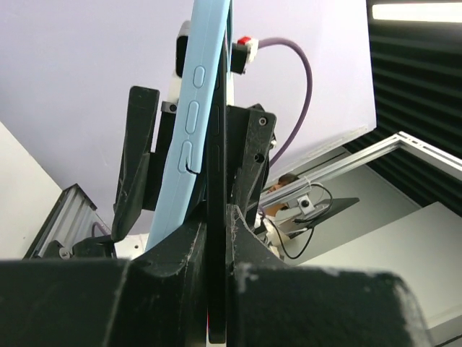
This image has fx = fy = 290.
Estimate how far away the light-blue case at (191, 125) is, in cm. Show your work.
Actual size ≈ 1.3 cm
Edges: (174, 122), (206, 129)
Size in pixels = √((206 - 174)² + (129 - 122)²) = 33 px
Depth = focal length × actual size / size in pixels = 290 × 1.3 / 33 = 11.4 cm
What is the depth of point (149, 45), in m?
0.656
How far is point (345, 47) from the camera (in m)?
0.792
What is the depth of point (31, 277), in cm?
3.3
